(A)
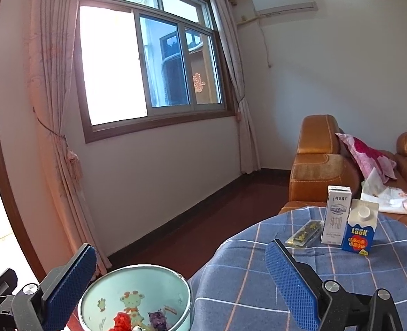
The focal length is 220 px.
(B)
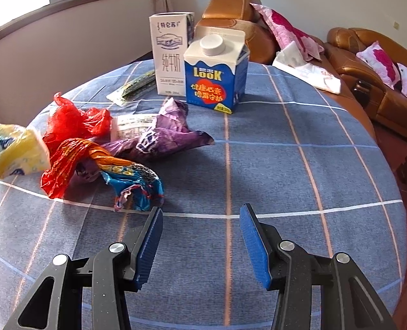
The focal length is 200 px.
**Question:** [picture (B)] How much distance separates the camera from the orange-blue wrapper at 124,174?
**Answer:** 0.16 m

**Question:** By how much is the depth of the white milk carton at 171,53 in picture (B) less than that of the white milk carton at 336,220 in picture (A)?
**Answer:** 0.16 m

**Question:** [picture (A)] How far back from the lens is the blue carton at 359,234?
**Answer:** 0.35 m

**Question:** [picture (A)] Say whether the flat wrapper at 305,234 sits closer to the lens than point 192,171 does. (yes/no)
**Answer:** yes

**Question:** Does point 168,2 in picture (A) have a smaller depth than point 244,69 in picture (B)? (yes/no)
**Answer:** no

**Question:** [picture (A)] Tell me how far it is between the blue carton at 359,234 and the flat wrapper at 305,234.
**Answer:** 0.13 m

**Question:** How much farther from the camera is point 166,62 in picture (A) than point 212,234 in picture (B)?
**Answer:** 1.60 m

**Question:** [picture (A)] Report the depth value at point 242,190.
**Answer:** 2.54 m

